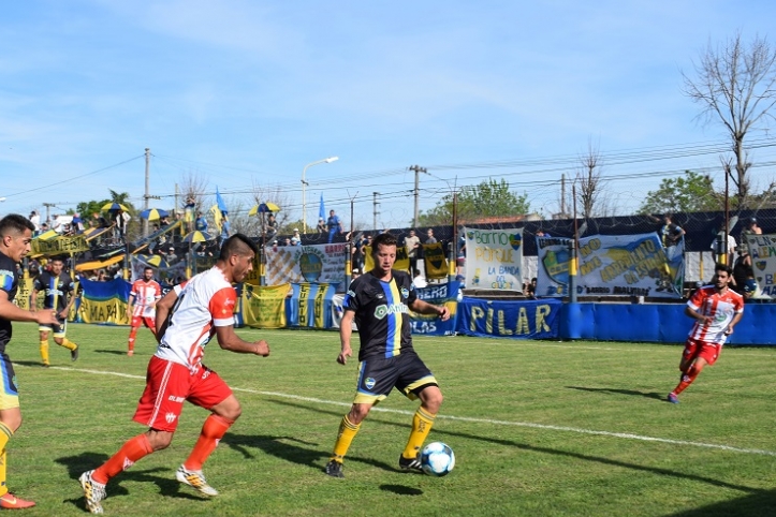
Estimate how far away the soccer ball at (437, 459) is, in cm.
773.8
